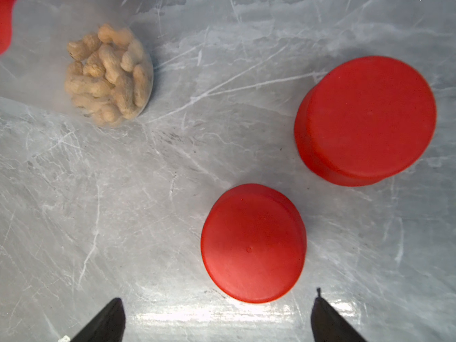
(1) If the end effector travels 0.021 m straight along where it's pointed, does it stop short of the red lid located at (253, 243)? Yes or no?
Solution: yes
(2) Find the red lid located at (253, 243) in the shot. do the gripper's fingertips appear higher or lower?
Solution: The gripper's fingertips are lower in the shot.
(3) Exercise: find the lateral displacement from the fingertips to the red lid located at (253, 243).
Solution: Should be 0.021 m to the right.
